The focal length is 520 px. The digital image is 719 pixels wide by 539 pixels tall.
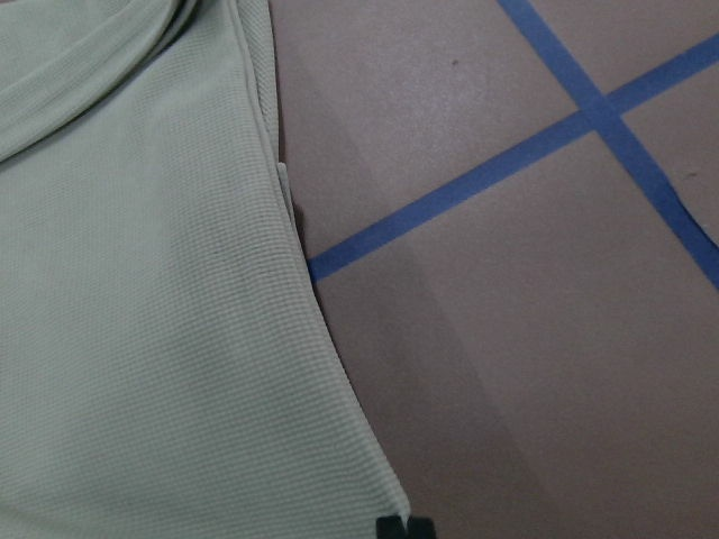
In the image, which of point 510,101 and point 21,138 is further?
point 21,138

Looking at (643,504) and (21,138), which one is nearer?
(643,504)

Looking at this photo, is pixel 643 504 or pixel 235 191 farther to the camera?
pixel 235 191

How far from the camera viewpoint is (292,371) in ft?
0.60

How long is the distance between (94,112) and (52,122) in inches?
1.00

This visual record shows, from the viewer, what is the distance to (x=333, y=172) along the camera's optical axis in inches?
8.64

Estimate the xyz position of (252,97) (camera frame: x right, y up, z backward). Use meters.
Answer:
(-0.048, 0.075, -0.227)

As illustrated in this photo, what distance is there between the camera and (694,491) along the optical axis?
157mm

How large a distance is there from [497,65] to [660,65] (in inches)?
2.37

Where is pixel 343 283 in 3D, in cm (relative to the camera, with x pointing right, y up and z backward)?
(-0.7, -0.6, -20.4)

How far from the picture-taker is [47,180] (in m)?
0.26

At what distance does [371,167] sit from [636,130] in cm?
10.1

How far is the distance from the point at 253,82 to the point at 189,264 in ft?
0.28

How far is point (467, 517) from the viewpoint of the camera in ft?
0.56

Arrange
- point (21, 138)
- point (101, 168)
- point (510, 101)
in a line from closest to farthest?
1. point (510, 101)
2. point (101, 168)
3. point (21, 138)

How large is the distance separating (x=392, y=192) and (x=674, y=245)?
0.336 feet

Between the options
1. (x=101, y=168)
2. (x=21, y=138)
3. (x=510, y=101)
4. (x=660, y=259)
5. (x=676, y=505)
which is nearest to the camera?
(x=676, y=505)

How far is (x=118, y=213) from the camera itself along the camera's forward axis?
0.774 feet

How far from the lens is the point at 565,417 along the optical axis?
172 mm

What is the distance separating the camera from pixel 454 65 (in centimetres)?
21.9

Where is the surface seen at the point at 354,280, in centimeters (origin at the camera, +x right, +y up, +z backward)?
(-0.3, -0.5, -20.4)

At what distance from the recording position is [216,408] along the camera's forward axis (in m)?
0.19

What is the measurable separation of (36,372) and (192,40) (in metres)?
0.17
